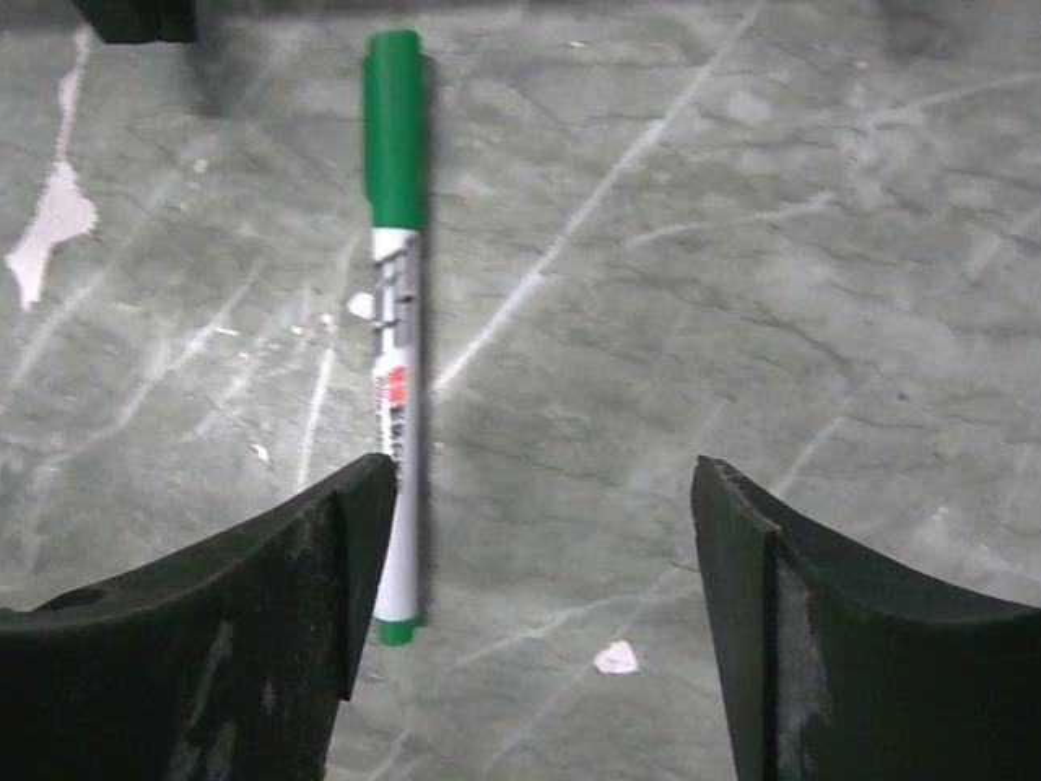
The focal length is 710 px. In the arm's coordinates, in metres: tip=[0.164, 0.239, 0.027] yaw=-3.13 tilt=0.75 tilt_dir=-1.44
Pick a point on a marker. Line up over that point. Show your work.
Marker: pixel (392, 65)
Where the gripper would land: (557, 454)
Offset right in the image ≈ -0.034 m
Offset up in the image ≈ 0.086 m
Image right, in the arm's axes = (cos(yaw), sin(yaw)) = (cos(-3.13), sin(-3.13)) = (-1.000, -0.012)
Image up, in the arm's axes = (-sin(yaw), cos(yaw)) = (0.012, -1.000)
Move = offset right × image right + offset up × image up = -0.034 × (-1.000, -0.012) + 0.086 × (0.012, -1.000) = (0.035, -0.086) m
Goal = tip + move = (0.164, 0.239) + (0.035, -0.086) = (0.199, 0.153) m
Distance to move = √(0.035² + (-0.086)²) = 0.093 m
Lined up already (within 0.02 m)? 0.093 ≥ 0.02, so no
